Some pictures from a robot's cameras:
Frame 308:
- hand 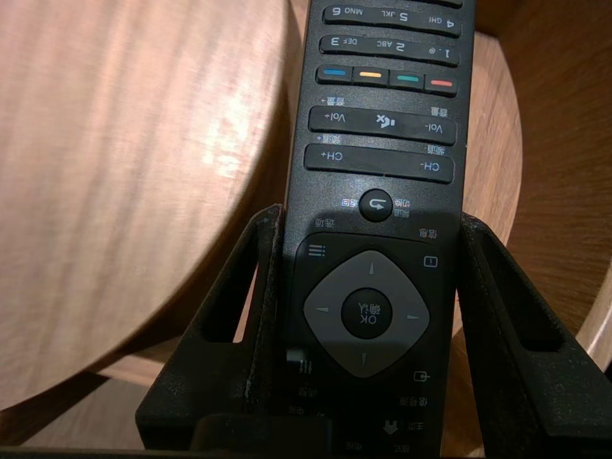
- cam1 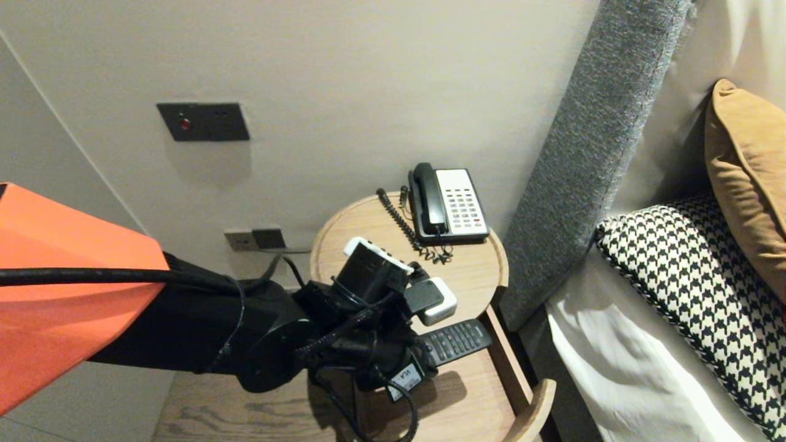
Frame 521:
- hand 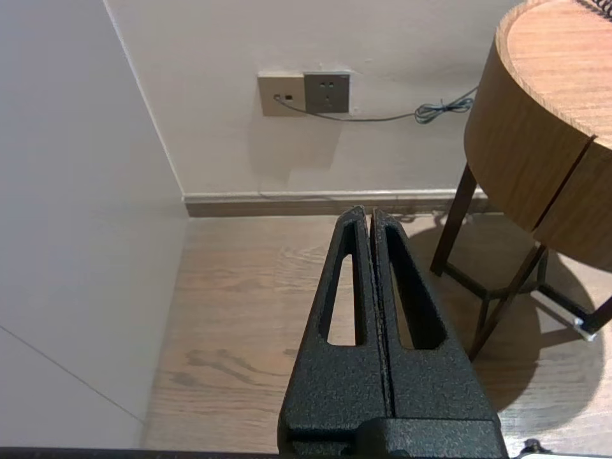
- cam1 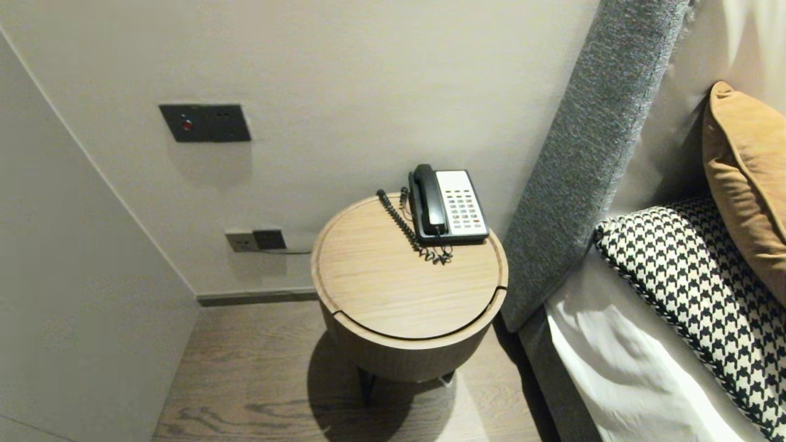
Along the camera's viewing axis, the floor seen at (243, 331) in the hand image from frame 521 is 35.2 inches out.
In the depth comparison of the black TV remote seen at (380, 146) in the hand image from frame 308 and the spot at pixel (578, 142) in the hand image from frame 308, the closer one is the black TV remote seen at (380, 146) in the hand image from frame 308.
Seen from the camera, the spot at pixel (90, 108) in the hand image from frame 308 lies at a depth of 7.6 inches.
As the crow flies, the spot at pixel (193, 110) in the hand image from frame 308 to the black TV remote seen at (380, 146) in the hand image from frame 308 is 4.8 inches.
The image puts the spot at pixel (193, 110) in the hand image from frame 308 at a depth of 7.5 inches.
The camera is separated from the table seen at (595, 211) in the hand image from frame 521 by 16.2 inches.
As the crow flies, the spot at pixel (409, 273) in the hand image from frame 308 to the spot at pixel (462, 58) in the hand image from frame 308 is 2.1 inches.
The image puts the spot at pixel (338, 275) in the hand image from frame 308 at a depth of 3.5 inches.
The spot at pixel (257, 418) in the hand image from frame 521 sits 31.2 inches from the camera.
